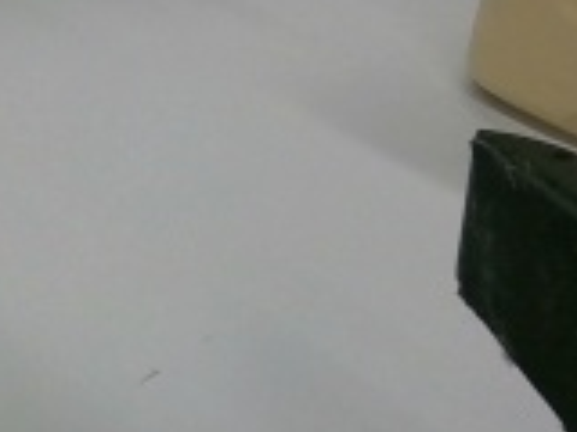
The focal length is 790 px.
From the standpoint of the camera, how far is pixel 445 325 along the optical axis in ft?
0.728

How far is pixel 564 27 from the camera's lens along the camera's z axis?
0.267m

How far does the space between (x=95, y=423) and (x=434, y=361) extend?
0.087 metres

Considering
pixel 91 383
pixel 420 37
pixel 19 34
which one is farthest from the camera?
pixel 420 37

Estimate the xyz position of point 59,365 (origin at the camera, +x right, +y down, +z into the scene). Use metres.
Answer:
(-0.057, 0.037, 0.194)

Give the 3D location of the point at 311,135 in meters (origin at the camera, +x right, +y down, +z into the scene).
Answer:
(0.007, -0.029, 0.280)

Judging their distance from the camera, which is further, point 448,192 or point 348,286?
point 448,192

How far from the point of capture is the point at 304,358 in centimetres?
20.7

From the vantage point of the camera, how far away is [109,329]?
0.204 metres

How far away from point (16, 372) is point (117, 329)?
28 mm

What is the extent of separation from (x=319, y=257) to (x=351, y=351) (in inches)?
1.34

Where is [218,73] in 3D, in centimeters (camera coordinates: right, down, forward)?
(-2.8, -5.6, 30.3)

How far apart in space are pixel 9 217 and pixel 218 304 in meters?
0.070

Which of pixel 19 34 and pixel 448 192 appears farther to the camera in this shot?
pixel 19 34

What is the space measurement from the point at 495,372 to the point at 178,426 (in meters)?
0.081

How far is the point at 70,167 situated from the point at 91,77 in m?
0.056

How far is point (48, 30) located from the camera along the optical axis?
1.029ft

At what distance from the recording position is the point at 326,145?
276 mm

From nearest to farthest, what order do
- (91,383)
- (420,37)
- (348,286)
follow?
(91,383), (348,286), (420,37)

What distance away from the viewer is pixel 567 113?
28.3 cm

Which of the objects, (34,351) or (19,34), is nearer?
(34,351)

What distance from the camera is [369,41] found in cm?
33.5

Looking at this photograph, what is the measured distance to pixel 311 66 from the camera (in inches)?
12.41
